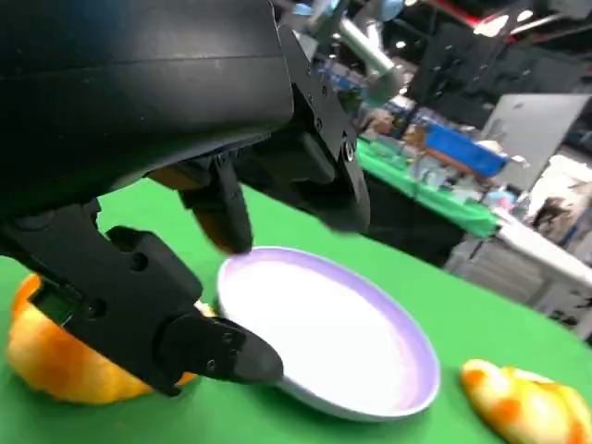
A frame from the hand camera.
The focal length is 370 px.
Input: distance the spot at (516, 235) and the plate at pixel (407, 351)
A. 1837 mm
B. 4795 mm
C. 1137 mm
D. 2968 mm
Output: C.
Input: Is the spot at (450, 231) located more distant from the camera compared to the spot at (532, 380)?
A. No
B. Yes
Output: B.
Input: Give me the depth of the plate at pixel (407, 351).
A. 159 mm
B. 78 mm
C. 323 mm
Output: C.
Input: I'm wondering how far the spot at (459, 108) is from the spot at (5, 359).
A. 11339 mm
B. 5293 mm
C. 2471 mm
Output: C.
Input: I'm trying to figure out if the spot at (572, 206) or the spot at (516, 235) is closer to the camera. Which?
A. the spot at (572, 206)
B. the spot at (516, 235)
Output: B.
Input: Give me the direct distance from the spot at (572, 206) to the spot at (137, 53).
A. 5736 mm
B. 3418 mm
Output: A.
